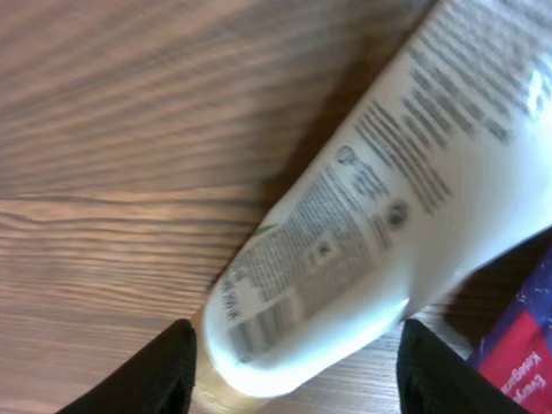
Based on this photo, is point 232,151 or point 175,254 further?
point 175,254

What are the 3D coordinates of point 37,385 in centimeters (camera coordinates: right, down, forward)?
(-17.2, 12.9, 27.3)

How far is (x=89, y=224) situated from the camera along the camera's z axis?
7.37 inches

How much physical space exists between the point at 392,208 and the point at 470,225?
19 millimetres

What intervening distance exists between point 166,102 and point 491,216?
11.9 cm

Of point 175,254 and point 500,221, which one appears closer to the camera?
point 500,221

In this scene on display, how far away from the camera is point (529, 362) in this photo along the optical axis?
0.333 ft

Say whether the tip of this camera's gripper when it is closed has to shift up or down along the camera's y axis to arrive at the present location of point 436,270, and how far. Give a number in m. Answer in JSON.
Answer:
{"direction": "up", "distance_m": 0.018}

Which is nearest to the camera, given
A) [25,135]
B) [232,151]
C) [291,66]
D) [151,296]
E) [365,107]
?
[365,107]

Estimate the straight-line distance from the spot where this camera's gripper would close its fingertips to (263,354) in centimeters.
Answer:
2.4

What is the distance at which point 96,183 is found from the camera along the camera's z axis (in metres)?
0.17

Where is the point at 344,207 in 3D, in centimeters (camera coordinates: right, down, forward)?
(1.9, 0.0, 10.2)

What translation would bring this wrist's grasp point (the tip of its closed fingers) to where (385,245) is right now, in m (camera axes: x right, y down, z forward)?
(0.026, -0.024, 0.001)

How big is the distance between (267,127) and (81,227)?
114 mm

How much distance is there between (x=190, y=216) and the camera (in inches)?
6.57

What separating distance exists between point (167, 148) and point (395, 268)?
10.4cm

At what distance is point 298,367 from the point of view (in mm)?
111

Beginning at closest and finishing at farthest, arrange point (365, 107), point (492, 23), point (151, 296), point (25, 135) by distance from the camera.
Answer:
point (492, 23) → point (365, 107) → point (25, 135) → point (151, 296)

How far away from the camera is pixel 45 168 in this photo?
7.06 inches

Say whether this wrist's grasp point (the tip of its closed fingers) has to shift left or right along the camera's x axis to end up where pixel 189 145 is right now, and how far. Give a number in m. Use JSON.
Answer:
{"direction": "left", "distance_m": 0.038}

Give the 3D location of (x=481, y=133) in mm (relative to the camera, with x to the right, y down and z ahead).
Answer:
(47, -17, 83)

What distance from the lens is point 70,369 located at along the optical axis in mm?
251

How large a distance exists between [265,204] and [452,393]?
10.3 centimetres

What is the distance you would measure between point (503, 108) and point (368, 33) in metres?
0.05

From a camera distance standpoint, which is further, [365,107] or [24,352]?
[24,352]

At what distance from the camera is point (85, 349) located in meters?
0.24

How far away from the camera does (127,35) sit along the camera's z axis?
0.14 m
